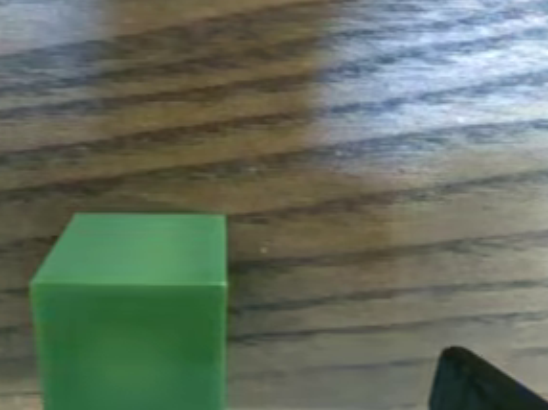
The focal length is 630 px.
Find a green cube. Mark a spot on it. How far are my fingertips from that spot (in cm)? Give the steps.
Where the fingertips would meet: at (203, 379), depth: about 9.9 cm
Green cube: at (131, 326), depth: about 8.5 cm
Forward = object depth - fingertip depth = 8.5 - 9.9 = -1.4 cm
Right of the fingertips: about -1.0 cm
Down from the fingertips: about -1.2 cm
Distance = sqrt(forward^2 + right^2 + down^2) = sqrt((-1.4)^2 + (-1.0)^2 + (-1.2)^2) = 2.1 cm
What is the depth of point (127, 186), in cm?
10.6
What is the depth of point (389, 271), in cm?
11.0
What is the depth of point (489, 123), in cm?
10.2
